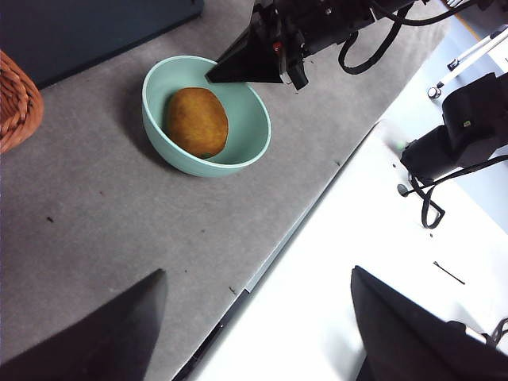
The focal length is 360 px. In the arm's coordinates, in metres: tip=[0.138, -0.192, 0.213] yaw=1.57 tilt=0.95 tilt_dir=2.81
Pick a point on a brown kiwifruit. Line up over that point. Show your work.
Brown kiwifruit: at (196, 121)
Where the gripper would land: (156, 346)
Offset right in the picture ≈ 0.000 m
Offset up in the picture ≈ 0.177 m
Picture right, in the arm's axes = (cos(yaw), sin(yaw)) = (cos(1.57), sin(1.57)) = (0.001, 1.000)
Picture up, in the arm's axes = (-sin(yaw), cos(yaw)) = (-1.000, 0.001)
Move = offset right * picture right + offset up * picture up = 0.000 * (0.001, 1.000) + 0.177 * (-1.000, 0.001) = (-0.177, 0.000) m
Target = tip + move = (0.138, -0.192) + (-0.177, 0.000) = (-0.039, -0.192) m
Length of the move = sqrt((-0.177)^2 + 0.000^2) = 0.177 m
Lined up to begin with (within 0.02 m)? 0.177 >= 0.02, so no
